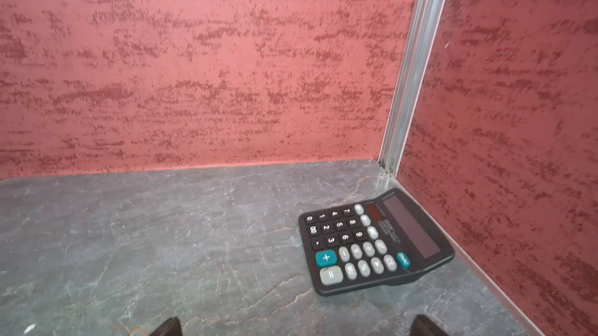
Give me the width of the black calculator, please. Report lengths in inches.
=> About 5.7 inches.
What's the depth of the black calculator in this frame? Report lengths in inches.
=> About 10.3 inches.
